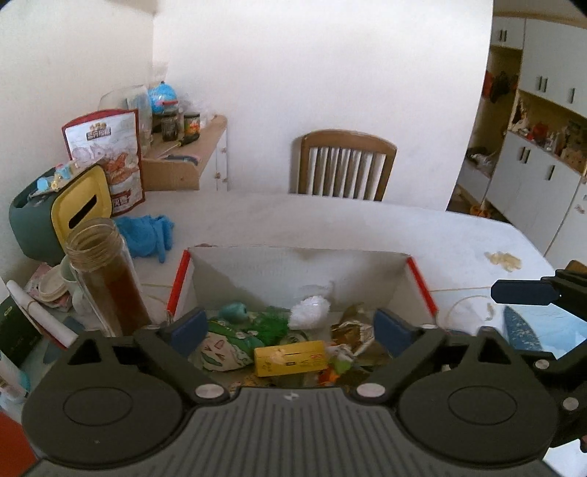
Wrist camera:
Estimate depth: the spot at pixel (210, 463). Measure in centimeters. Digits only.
3.6
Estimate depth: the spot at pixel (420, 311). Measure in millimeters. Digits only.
284
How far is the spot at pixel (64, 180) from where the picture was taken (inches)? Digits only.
12.6
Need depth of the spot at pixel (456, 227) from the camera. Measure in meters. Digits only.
0.613
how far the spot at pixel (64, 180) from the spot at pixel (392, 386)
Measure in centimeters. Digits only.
48.6
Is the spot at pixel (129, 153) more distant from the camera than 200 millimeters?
Yes
